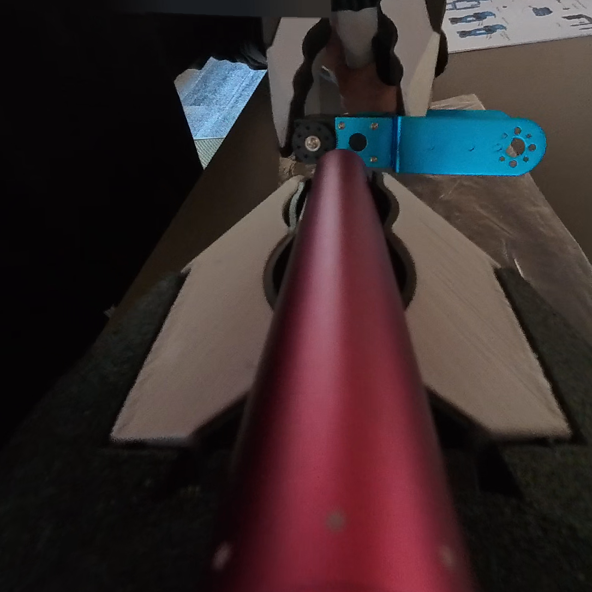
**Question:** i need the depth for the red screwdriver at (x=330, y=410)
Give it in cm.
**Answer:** 5.4 cm

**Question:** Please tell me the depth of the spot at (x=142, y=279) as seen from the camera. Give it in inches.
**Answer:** 11.3 in

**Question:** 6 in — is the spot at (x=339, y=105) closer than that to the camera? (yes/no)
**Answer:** no

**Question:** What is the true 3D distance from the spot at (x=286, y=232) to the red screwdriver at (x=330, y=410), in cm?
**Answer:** 5.8 cm

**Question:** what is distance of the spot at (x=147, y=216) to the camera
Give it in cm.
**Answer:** 35.6 cm

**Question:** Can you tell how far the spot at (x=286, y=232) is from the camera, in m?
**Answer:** 0.105 m

